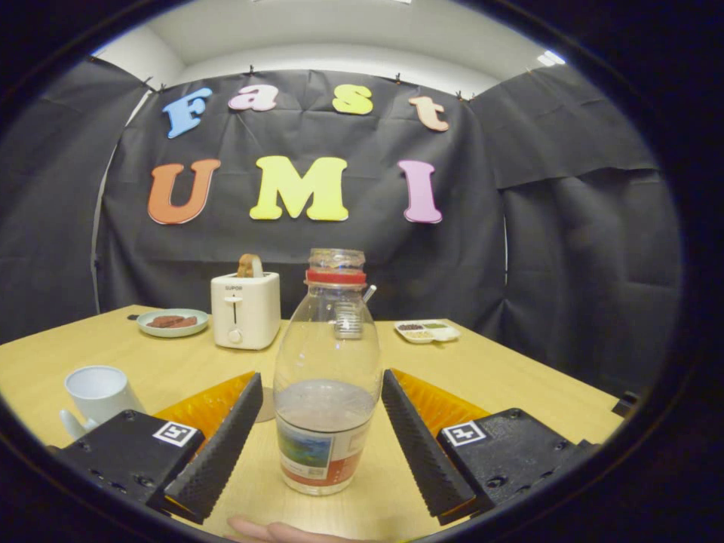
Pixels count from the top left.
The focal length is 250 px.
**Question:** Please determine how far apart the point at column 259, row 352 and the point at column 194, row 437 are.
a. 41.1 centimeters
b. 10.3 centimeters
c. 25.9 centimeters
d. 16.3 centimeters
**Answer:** a. 41.1 centimeters

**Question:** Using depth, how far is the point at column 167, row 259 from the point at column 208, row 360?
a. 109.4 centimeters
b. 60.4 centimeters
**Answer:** b. 60.4 centimeters

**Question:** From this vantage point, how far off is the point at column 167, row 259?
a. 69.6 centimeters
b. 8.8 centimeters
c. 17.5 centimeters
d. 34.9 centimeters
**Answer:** a. 69.6 centimeters

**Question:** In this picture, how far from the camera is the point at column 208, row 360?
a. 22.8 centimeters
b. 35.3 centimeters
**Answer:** b. 35.3 centimeters

